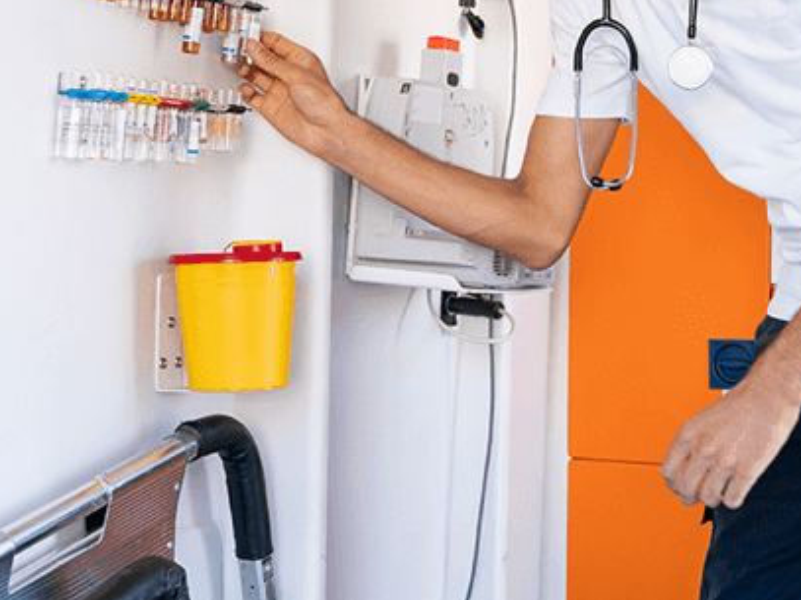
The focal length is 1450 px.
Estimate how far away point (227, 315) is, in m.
2.223
